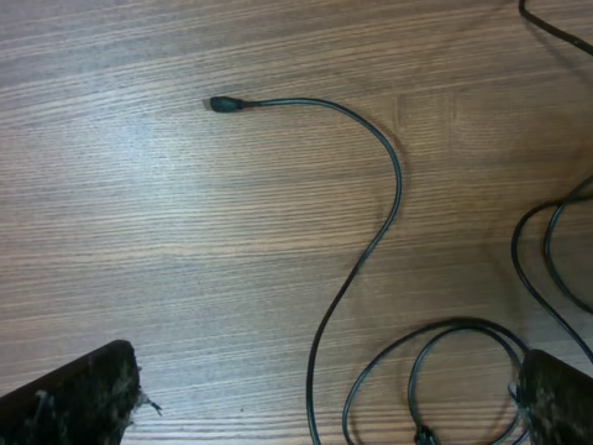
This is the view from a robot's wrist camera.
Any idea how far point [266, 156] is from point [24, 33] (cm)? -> Roughly 17.0 cm.
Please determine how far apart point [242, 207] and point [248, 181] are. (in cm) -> Roughly 1.8 cm.
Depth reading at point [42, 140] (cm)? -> Roughly 28.0 cm.
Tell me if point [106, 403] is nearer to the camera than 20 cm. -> Yep.
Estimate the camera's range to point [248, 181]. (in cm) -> Roughly 27.1 cm.
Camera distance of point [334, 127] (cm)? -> Roughly 26.0 cm.
